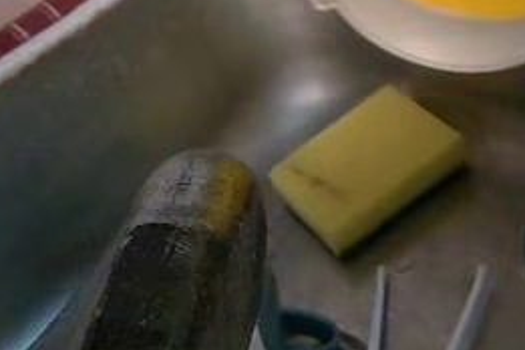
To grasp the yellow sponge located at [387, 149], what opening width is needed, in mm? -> About 95 mm, judging by the image.
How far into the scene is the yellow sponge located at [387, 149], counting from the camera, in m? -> Maybe 0.466 m.
